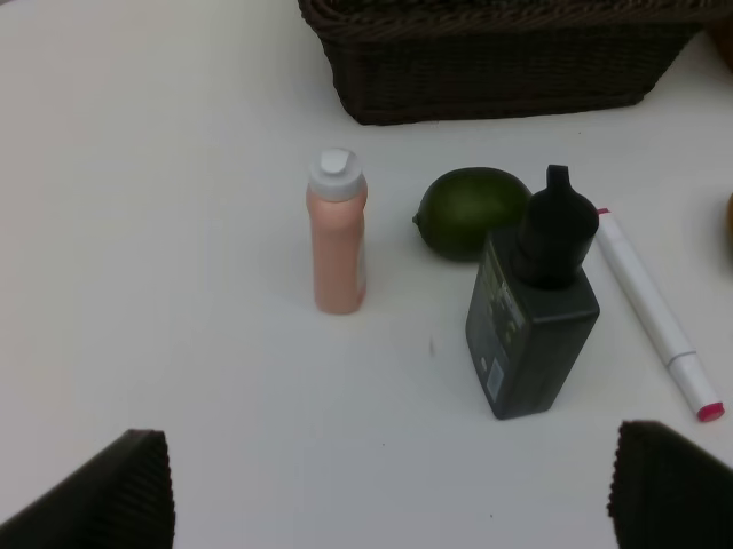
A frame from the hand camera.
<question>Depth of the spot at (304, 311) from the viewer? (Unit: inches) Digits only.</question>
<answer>17.3</answer>
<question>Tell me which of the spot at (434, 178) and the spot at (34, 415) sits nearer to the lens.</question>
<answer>spot at (34, 415)</answer>
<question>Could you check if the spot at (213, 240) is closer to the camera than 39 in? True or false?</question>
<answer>true</answer>
